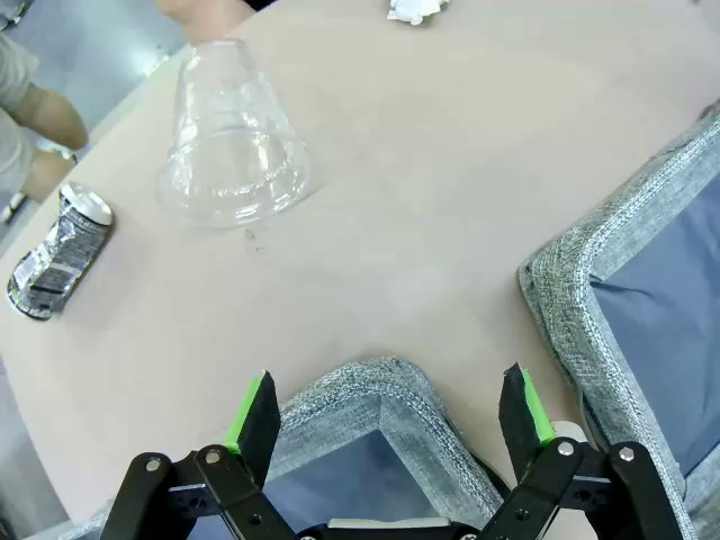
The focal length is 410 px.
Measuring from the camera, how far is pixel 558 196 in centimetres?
23.2

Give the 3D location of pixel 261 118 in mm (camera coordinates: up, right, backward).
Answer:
(112, -73, -271)

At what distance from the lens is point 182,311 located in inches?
10.49

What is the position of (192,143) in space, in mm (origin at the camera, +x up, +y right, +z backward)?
(100, -129, -280)

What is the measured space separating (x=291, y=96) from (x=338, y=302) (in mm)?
150

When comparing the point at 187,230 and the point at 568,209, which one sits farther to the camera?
the point at 187,230

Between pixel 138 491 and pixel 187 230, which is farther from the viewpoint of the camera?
pixel 187 230

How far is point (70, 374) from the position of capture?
0.28 m

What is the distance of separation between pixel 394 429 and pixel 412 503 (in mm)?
51

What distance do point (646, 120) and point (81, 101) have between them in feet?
6.96

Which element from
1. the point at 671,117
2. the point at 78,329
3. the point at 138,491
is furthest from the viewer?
the point at 78,329

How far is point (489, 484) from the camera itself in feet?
0.47

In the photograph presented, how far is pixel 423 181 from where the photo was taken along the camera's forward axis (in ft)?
0.81

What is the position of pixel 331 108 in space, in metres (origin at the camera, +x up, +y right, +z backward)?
(0.114, -0.022, -0.263)

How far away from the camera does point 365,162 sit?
25.5cm

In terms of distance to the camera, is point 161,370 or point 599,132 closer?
point 599,132

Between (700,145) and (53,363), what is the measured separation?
19.17 inches

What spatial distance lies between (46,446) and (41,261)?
18.5 cm

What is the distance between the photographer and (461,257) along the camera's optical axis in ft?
0.78

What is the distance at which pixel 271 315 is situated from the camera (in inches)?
10.02

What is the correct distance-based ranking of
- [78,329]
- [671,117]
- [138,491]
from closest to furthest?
[138,491], [671,117], [78,329]

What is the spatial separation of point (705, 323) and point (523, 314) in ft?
0.44

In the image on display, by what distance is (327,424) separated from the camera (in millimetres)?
229
